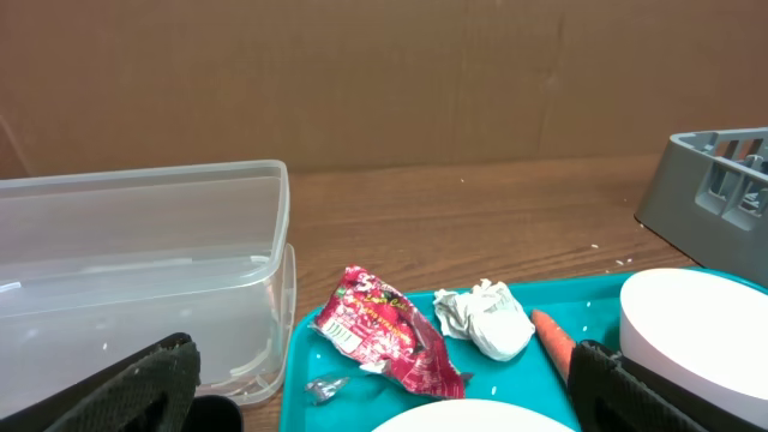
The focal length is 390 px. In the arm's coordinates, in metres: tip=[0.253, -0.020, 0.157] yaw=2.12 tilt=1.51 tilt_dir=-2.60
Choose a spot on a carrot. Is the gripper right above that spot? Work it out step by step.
Carrot: at (558, 343)
Spot straight below the gripper: below the image
Offset right in the image ≈ 0.131 m
Offset up in the image ≈ 0.137 m
Image right, in the arm's axes = (cos(yaw), sin(yaw)) = (cos(2.12), sin(2.12)) = (-0.522, 0.853)
Image up, in the arm's axes = (-sin(yaw), cos(yaw)) = (-0.853, -0.522)
Move = offset right × image right + offset up × image up = 0.131 × (-0.522, 0.853) + 0.137 × (-0.853, -0.522) = (-0.185, 0.040) m
Goal = tip + move = (0.253, -0.020) + (-0.185, 0.040) = (0.068, 0.020) m
Length of the move = √((-0.185)² + 0.040²) = 0.189 m
Lined up (within 0.02 m)? 0.189 ≥ 0.02, so no
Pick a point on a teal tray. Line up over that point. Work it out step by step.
Teal tray: at (519, 382)
Spot straight below the gripper: below the image
Offset right in the image ≈ 0.097 m
Offset up in the image ≈ 0.116 m
Image right, in the arm's axes = (cos(yaw), sin(yaw)) = (cos(2.12), sin(2.12)) = (-0.522, 0.853)
Image up, in the arm's axes = (-sin(yaw), cos(yaw)) = (-0.853, -0.522)
Move = offset right × image right + offset up × image up = 0.097 × (-0.522, 0.853) + 0.116 × (-0.853, -0.522) = (-0.150, 0.022) m
Goal = tip + move = (0.253, -0.020) + (-0.150, 0.022) = (0.103, 0.002) m
Length of the move = √((-0.150)² + 0.022²) = 0.152 m
Lined up before moving (within 0.02 m)? 0.152 ≥ 0.02, so no
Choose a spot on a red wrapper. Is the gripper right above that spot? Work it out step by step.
Red wrapper: at (377, 329)
Spot straight below the gripper: below the image
Offset right in the image ≈ -0.004 m
Offset up in the image ≈ 0.156 m
Image right, in the arm's axes = (cos(yaw), sin(yaw)) = (cos(2.12), sin(2.12)) = (-0.522, 0.853)
Image up, in the arm's axes = (-sin(yaw), cos(yaw)) = (-0.853, -0.522)
Move = offset right × image right + offset up × image up = -0.004 × (-0.522, 0.853) + 0.156 × (-0.853, -0.522) = (-0.131, -0.085) m
Goal = tip + move = (0.253, -0.020) + (-0.131, -0.085) = (0.122, -0.105) m
Length of the move = √((-0.131)² + (-0.085)²) = 0.156 m
Lined up (within 0.02 m)? 0.156 ≥ 0.02, so no
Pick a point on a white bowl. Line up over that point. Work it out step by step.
White bowl: at (694, 316)
Spot straight below the gripper: below the image
Offset right in the image ≈ 0.223 m
Offset up in the image ≈ 0.139 m
Image right, in the arm's axes = (cos(yaw), sin(yaw)) = (cos(2.12), sin(2.12)) = (-0.522, 0.853)
Image up, in the arm's axes = (-sin(yaw), cos(yaw)) = (-0.853, -0.522)
Move = offset right × image right + offset up × image up = 0.223 × (-0.522, 0.853) + 0.139 × (-0.853, -0.522) = (-0.235, 0.118) m
Goal = tip + move = (0.253, -0.020) + (-0.235, 0.118) = (0.018, 0.098) m
Length of the move = √((-0.235)² + 0.118²) = 0.263 m
Lined up before moving (within 0.02 m)? 0.263 ≥ 0.02, so no
